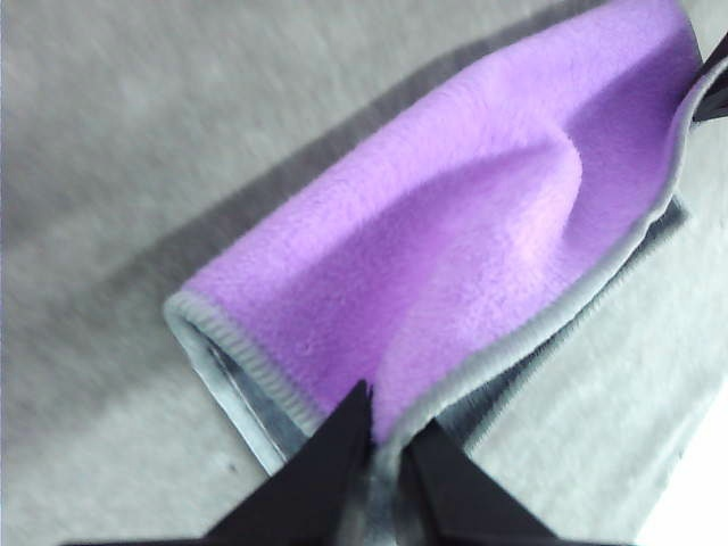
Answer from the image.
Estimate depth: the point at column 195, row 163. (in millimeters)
roughly 139 mm
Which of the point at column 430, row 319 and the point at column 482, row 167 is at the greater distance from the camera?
the point at column 482, row 167
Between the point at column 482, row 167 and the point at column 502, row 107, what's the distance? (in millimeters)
roughly 25 mm
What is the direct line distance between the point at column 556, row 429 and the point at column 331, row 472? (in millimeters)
roughly 207 mm
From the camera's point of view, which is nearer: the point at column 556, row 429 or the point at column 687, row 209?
the point at column 556, row 429
